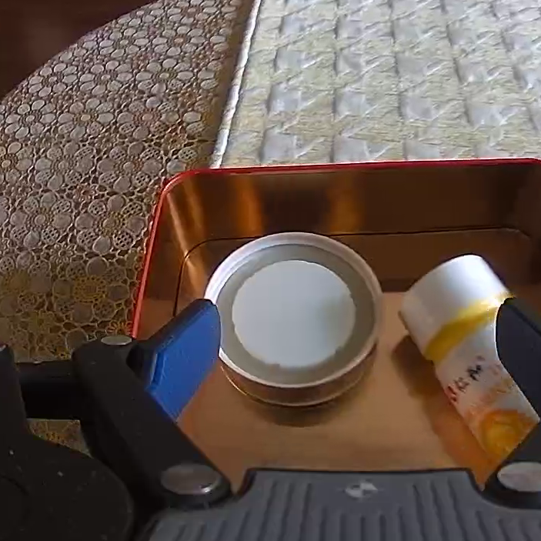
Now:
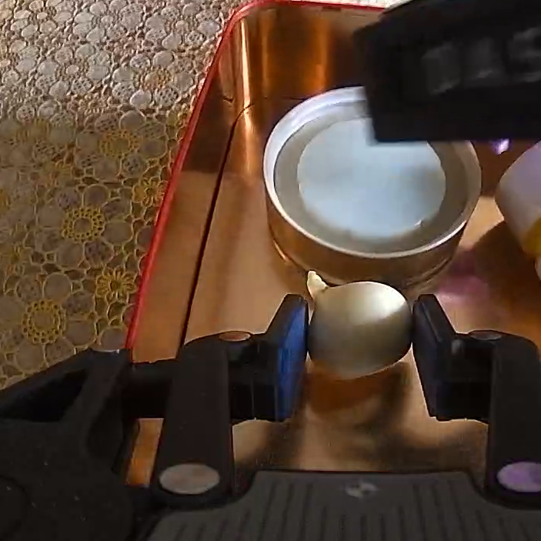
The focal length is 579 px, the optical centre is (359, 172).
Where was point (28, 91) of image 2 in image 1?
[4, 242]
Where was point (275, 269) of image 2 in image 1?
[226, 394]
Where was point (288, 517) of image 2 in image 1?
on the gripper
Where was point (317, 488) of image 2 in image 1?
on the gripper
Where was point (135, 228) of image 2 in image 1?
hidden
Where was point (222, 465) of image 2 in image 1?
on the gripper
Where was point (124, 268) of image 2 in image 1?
hidden
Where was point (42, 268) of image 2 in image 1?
hidden
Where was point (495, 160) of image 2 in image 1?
[406, 273]
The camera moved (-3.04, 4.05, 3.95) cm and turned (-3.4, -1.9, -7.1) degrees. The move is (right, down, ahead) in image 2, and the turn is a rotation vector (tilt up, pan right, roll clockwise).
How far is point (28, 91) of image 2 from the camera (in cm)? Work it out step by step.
In image 1: (4, 242)
Lens distortion: too large to triangulate
Depth: about 26.2 cm
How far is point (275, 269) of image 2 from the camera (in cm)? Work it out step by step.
In image 1: (226, 394)
Lens distortion: too large to triangulate
Depth: about 20.0 cm
